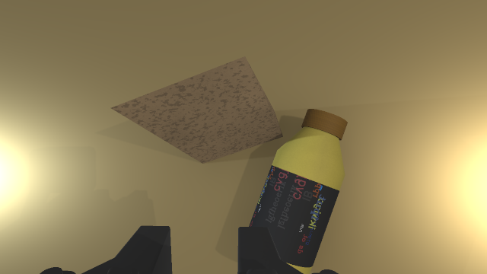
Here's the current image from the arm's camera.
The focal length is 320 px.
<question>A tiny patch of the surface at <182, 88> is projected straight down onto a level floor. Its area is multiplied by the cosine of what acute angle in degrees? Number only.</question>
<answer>79</answer>
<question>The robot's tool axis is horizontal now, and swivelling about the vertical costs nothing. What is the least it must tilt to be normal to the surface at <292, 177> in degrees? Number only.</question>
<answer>74</answer>
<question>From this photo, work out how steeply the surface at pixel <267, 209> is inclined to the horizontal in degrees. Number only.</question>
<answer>38</answer>
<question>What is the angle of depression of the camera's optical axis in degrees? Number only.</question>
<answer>76</answer>
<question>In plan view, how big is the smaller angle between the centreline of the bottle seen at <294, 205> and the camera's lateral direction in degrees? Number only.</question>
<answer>69</answer>
